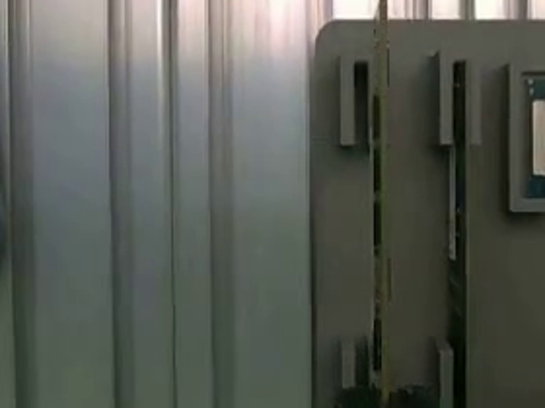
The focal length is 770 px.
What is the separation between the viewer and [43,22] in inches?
12.17

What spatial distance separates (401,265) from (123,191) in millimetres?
114

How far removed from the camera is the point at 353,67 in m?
0.277

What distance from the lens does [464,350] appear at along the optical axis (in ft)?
0.914

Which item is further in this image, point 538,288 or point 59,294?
point 59,294

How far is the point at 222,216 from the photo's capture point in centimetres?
31.1

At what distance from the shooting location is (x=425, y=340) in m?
0.298

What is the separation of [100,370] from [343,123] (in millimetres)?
139

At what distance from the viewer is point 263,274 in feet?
1.014

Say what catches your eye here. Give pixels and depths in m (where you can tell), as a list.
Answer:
- slatted aluminium counter [170,170]: 0.311 m
- ram [378,191]

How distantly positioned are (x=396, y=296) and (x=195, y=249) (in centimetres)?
8.2

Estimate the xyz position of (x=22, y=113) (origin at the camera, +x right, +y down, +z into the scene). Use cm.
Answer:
(-9.9, -3.6, 31.3)

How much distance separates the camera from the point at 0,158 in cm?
31.3

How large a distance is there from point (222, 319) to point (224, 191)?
0.051 m

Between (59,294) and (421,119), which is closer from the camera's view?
(421,119)

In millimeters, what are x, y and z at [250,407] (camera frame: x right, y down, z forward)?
(-8, 81, 313)

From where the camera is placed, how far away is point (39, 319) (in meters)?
0.316
